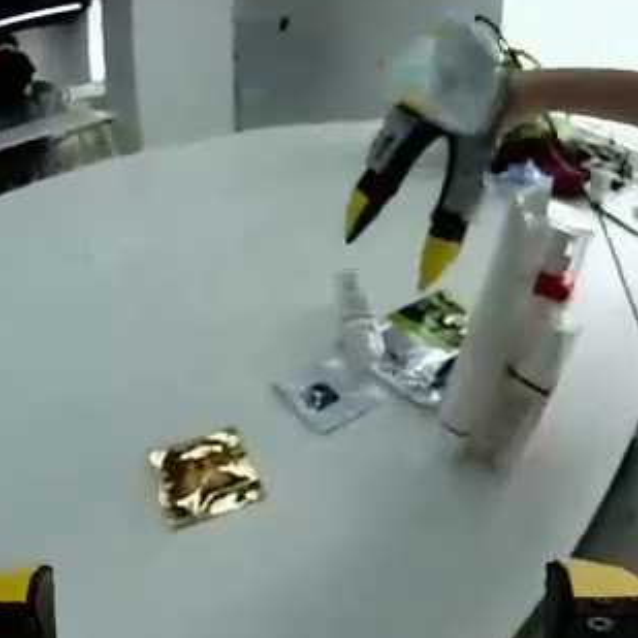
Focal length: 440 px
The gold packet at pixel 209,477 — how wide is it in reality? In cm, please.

My estimate is 6.3 cm.

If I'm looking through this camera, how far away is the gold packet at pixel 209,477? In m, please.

I'd say 0.271 m.

